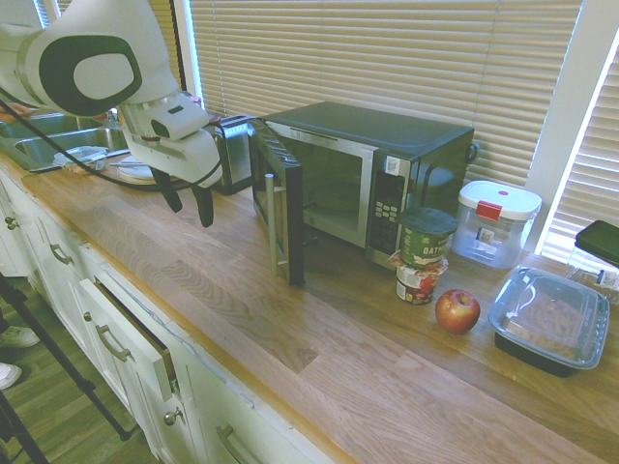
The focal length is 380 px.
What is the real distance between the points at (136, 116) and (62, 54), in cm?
12.3
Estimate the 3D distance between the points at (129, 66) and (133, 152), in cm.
21.1
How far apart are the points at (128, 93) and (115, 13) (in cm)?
8.8
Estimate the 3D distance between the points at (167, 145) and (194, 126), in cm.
7.0
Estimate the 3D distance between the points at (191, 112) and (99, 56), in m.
0.127
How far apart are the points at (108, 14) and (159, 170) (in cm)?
24.9
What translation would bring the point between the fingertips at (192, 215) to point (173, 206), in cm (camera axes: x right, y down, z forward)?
-3.8, -1.6, 1.0
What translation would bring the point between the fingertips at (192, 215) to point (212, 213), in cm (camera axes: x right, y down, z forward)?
4.2, -0.2, -3.2
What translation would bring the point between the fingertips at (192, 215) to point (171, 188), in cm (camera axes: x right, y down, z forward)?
-3.6, -4.7, -0.5
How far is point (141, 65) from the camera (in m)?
0.471
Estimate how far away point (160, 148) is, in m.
0.578
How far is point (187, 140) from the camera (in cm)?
51.6
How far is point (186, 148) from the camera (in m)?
0.514
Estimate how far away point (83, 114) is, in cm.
44.1
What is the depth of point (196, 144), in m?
0.521
